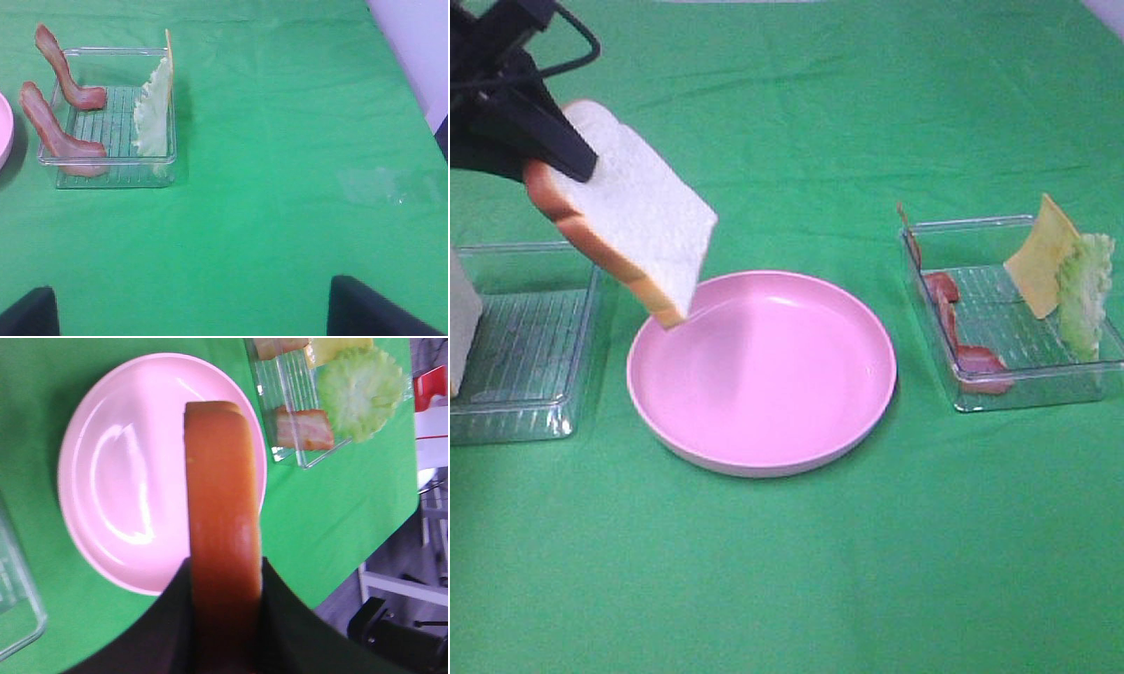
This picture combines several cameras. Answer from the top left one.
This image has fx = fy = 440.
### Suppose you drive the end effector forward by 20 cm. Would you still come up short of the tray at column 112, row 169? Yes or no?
yes

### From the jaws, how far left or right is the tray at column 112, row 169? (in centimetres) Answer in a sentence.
The lateral offset of the tray at column 112, row 169 from the gripper fingertips is 6.9 cm left.

